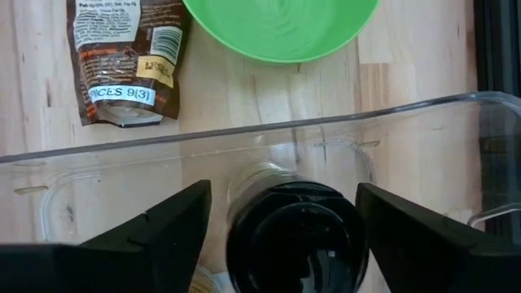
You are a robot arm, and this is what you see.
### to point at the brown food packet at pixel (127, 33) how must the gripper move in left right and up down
left 4 inches, then up 3 inches

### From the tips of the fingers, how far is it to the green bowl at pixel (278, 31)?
around 5 inches

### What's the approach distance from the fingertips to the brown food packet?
around 3 inches

